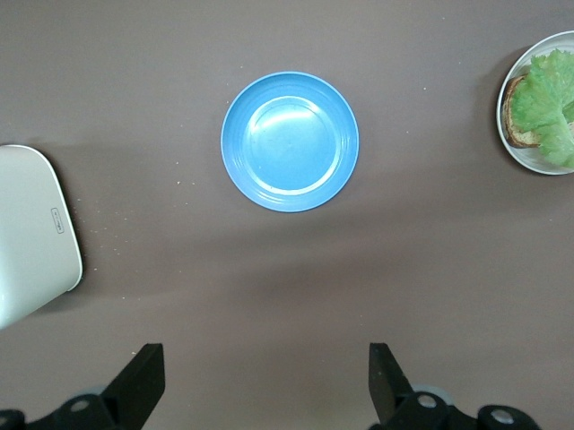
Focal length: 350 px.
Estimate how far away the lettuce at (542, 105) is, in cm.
46.4
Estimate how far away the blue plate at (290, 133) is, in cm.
50.1
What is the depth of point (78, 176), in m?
0.52
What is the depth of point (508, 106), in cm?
49.6
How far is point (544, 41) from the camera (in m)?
0.48
